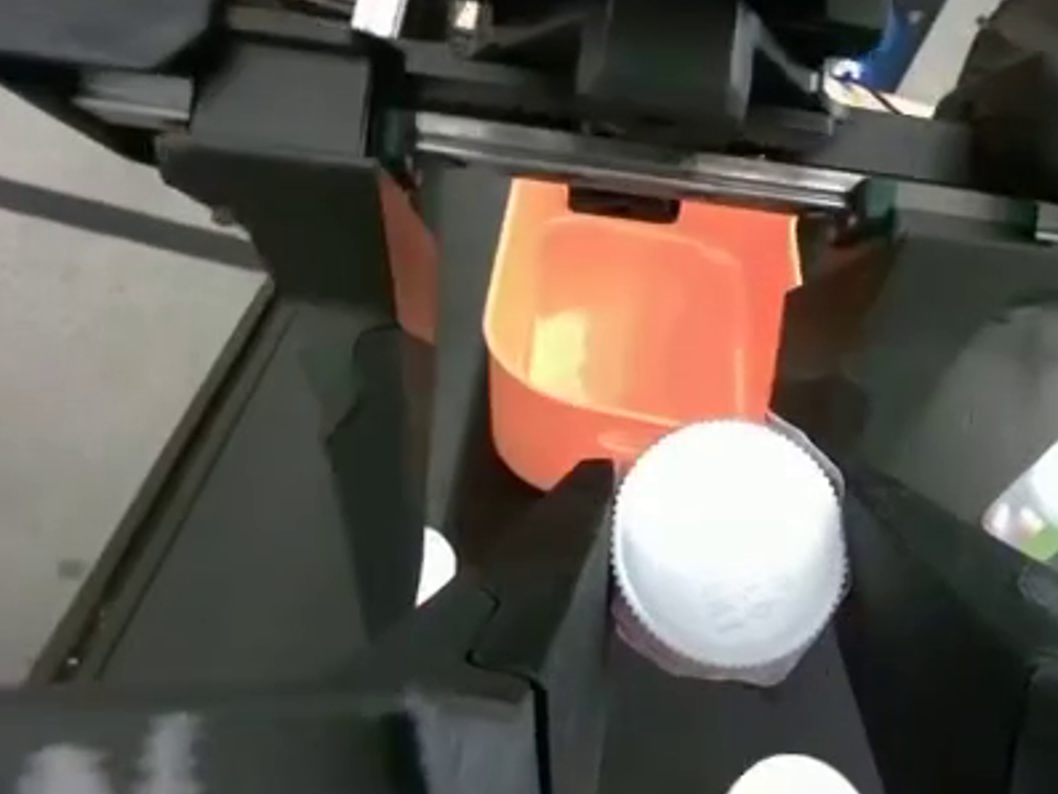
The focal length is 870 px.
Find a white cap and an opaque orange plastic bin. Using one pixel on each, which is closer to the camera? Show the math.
White cap: pixel (726, 515), depth ≈ 8.9 cm
Opaque orange plastic bin: pixel (632, 323), depth ≈ 43.2 cm
Comparison: 8.9 < 43.2
Closer: white cap
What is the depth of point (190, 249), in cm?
149.7
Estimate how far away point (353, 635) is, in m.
0.300
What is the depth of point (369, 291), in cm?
12.3
